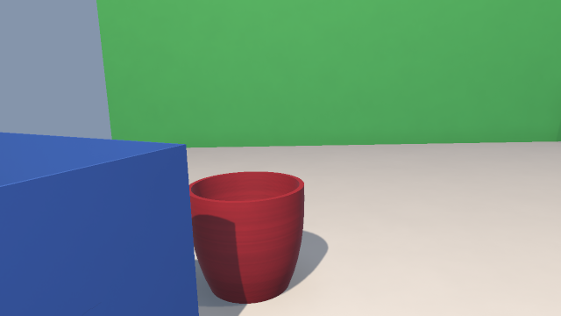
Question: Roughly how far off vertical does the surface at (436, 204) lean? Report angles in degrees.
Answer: 90

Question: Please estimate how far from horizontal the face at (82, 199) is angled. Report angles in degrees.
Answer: 90

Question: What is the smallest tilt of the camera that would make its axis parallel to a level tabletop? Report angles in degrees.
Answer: 11

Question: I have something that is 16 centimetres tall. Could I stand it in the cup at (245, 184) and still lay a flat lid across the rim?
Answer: no

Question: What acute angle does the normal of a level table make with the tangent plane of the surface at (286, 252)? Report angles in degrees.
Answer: 8

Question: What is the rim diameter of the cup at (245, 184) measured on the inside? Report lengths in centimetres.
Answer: 9

